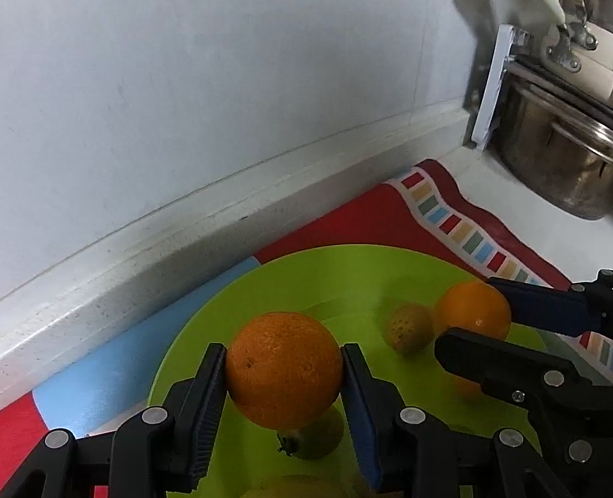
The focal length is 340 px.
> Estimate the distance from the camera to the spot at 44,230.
About 12.2 cm.
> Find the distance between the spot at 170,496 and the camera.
About 10.4 cm.
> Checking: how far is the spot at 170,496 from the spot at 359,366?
About 9.7 cm.
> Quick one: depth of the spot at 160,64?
About 12.3 cm.
